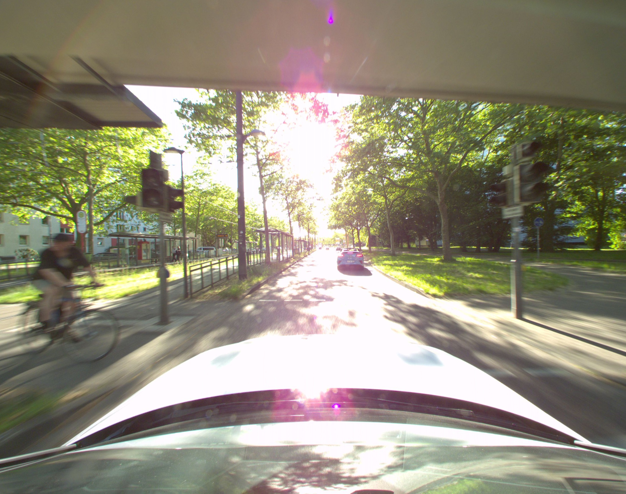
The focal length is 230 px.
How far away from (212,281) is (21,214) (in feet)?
114

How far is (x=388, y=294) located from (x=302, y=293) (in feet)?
9.13

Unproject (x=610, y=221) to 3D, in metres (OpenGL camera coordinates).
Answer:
(30.62, 2.48, -24.49)

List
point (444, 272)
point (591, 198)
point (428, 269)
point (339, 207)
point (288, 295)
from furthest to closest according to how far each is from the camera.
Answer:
point (339, 207) > point (591, 198) > point (428, 269) > point (444, 272) > point (288, 295)

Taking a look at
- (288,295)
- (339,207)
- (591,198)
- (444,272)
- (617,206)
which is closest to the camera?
(288,295)

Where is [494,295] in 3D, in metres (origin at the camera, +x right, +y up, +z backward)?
(5.16, -1.45, -6.82)

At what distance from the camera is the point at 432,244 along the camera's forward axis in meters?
38.0

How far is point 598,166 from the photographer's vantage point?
51.4 feet

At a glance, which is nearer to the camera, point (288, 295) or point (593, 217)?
point (288, 295)

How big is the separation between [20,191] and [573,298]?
110ft

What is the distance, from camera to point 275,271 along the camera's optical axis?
12.5m

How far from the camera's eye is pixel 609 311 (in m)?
4.97

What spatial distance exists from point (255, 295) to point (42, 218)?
1709 inches

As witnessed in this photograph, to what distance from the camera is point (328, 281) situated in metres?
10.2

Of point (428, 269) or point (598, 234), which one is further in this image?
point (598, 234)

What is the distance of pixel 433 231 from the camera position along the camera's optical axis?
99.8 feet

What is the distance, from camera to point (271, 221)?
6686cm

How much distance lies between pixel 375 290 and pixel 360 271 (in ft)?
19.4

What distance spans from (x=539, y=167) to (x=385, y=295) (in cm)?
463

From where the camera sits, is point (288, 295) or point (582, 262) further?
point (582, 262)

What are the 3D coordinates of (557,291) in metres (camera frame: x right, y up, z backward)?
(7.09, -1.35, -6.93)

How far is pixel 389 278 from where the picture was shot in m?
11.0

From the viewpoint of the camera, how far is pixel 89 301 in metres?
3.53
